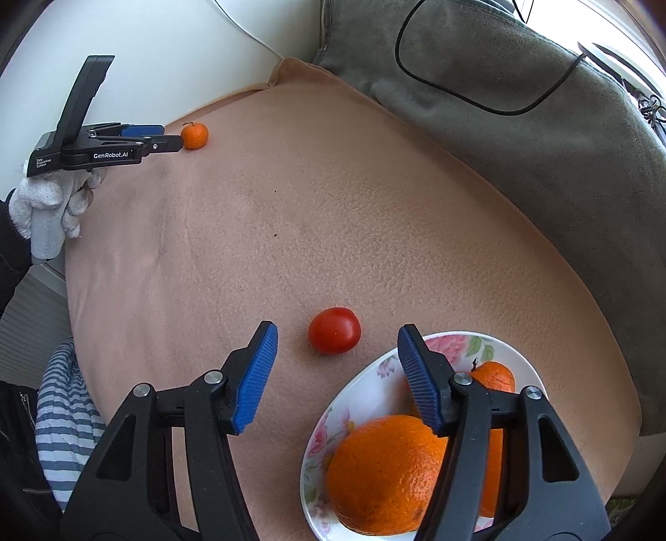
Q: What horizontal direction, left or right, takes the red tomato at [334, 330] to the mandarin in this picture?
A: left
Q: For moving the red tomato at [334, 330] to the mandarin, state the direction in the image: up or down.
A: up
Q: Camera directions only: what left/right, up/down and forward/back move takes the flowered plate at [375, 374] to the mandarin at [195, 134]?
A: left 19.3 centimeters / up 21.9 centimeters / forward 11.7 centimeters
Q: In the robot's view, is the red tomato at [334, 330] narrower than 2 centimeters?
A: no
Q: Depth relative to the camera, the mandarin vs the red tomato at [334, 330]: closer or farther?
A: farther
